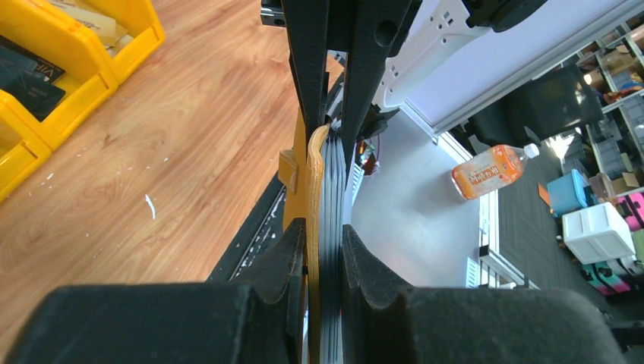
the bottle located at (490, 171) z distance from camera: 79 centimetres.
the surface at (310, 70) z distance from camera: 13 centimetres.
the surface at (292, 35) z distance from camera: 13 centimetres.
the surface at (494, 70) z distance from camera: 77 centimetres.
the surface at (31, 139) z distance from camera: 33 centimetres.
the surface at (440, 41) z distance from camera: 43 centimetres.
